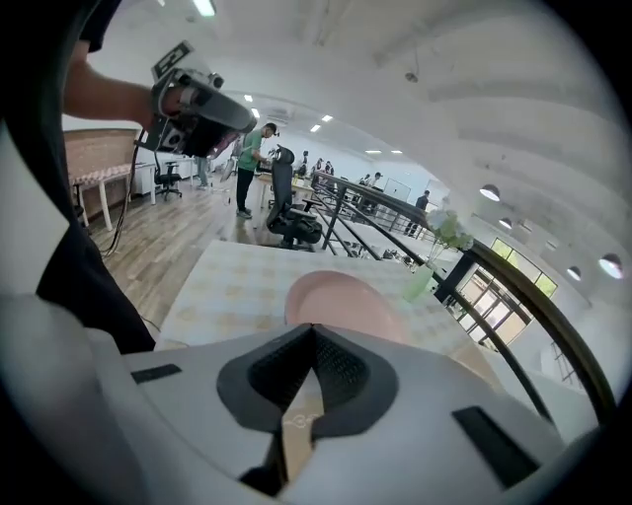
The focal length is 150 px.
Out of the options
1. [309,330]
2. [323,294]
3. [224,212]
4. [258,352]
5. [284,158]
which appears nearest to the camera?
[258,352]

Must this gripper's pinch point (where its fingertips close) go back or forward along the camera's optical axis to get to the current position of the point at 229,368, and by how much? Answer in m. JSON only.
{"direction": "back", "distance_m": 0.057}

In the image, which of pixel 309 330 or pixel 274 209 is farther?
pixel 274 209

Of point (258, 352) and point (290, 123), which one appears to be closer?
point (258, 352)

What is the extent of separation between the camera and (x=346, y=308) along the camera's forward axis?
1.064 ft

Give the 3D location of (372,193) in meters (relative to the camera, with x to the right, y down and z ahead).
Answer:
(0.450, -0.443, 1.073)

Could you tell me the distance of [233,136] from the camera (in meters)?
0.148

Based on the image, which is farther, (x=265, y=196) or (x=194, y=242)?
(x=265, y=196)

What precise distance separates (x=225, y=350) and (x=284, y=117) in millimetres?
5197

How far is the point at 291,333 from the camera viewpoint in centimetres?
9.0

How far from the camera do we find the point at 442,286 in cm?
54.7

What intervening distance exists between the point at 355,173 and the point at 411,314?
4.878 metres

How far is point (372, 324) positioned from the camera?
0.296 metres

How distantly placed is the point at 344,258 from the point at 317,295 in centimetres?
25.0

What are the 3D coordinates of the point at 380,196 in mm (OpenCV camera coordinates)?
(474, -389, 986)

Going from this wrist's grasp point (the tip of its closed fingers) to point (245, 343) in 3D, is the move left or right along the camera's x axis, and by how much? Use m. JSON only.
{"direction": "left", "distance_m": 0.032}

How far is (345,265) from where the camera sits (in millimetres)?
503

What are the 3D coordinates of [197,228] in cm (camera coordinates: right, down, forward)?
(-162.1, -30.8, 172.7)

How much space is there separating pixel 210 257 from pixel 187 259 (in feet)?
4.449

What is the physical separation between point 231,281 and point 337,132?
4891 mm

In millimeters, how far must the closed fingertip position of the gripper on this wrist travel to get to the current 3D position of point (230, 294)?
242

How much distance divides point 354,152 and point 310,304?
16.468 feet

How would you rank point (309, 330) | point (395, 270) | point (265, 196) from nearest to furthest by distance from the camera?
point (309, 330) → point (395, 270) → point (265, 196)

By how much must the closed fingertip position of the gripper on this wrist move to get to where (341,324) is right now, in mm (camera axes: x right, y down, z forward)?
(61, 99, 180)

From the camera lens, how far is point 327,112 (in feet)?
8.010

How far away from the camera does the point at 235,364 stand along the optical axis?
0.172 feet

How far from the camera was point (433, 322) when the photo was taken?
0.358 m
